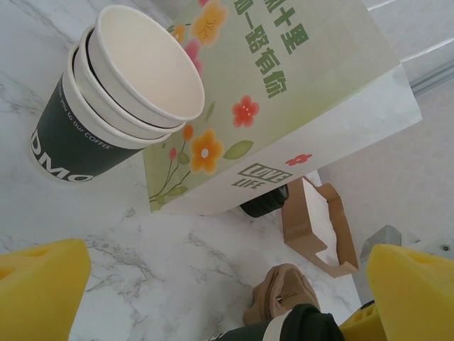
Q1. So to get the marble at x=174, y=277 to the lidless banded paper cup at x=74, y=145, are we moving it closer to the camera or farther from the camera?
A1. closer

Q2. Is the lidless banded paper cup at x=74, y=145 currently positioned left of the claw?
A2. yes

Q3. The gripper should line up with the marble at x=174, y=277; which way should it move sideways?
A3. left

